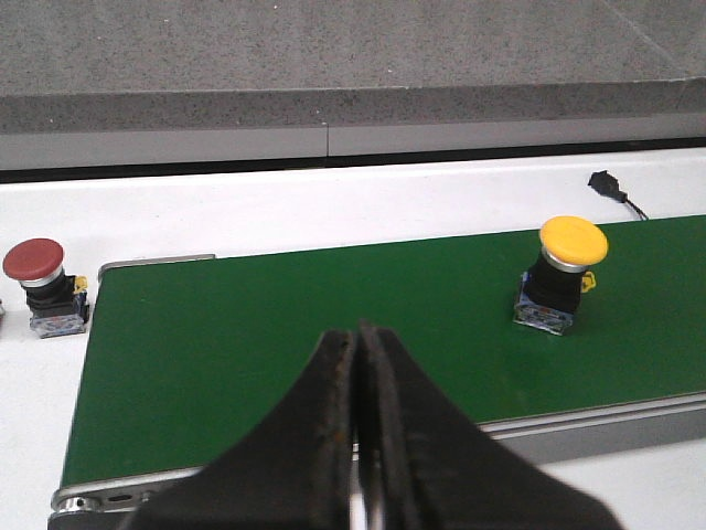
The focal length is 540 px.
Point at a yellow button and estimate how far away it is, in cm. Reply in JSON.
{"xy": [571, 240], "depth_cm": 33.0}
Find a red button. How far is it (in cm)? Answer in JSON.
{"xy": [33, 260], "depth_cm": 37.4}
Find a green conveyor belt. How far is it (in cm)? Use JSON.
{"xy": [200, 345], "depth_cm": 33.8}
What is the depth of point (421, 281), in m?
0.38
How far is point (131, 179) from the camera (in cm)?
55.0
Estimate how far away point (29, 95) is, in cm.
47.7
